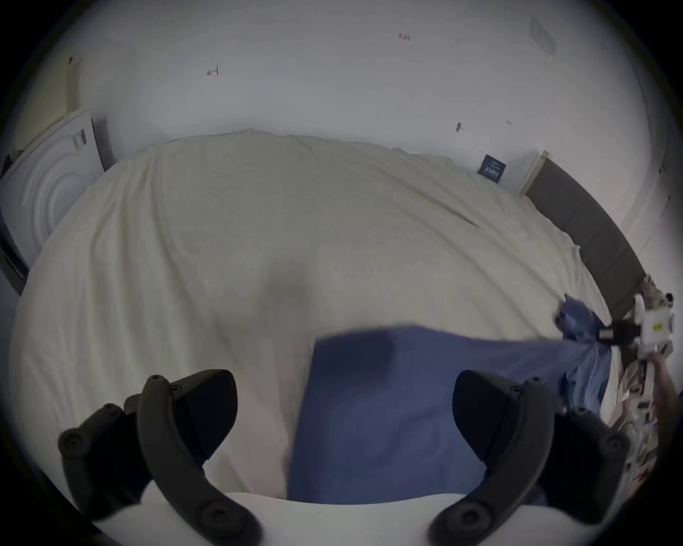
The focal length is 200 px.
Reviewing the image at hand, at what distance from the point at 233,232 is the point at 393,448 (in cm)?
29.1

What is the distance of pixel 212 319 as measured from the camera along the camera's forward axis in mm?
162

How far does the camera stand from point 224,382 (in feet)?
0.220

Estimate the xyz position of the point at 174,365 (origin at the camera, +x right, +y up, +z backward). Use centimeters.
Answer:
(-14.7, -8.1, -12.6)

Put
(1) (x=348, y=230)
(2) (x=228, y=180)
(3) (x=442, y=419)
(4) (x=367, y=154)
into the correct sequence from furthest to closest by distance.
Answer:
(4) (x=367, y=154), (2) (x=228, y=180), (1) (x=348, y=230), (3) (x=442, y=419)

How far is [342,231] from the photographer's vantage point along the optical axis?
26.8cm

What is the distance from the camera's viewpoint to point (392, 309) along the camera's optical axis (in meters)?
0.208

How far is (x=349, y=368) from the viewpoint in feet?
0.531

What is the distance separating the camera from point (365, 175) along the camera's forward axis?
40.0 cm

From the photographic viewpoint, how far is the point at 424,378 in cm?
16.4

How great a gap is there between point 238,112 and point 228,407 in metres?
0.849

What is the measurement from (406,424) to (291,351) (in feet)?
0.392

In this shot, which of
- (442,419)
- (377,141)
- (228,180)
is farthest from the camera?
(377,141)

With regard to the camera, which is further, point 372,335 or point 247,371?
point 372,335

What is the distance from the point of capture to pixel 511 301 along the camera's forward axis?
253mm

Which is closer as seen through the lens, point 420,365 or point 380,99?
point 420,365

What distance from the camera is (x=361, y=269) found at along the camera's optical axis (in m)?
0.233

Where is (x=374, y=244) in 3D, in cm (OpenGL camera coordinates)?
(4.4, 4.0, -26.5)

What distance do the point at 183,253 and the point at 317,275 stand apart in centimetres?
16.9

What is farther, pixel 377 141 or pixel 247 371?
pixel 377 141

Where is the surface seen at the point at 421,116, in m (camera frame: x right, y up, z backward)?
(0.310, 0.615, -0.595)

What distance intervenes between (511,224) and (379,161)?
1.393ft

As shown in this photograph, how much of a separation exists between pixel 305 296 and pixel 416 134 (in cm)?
81.5
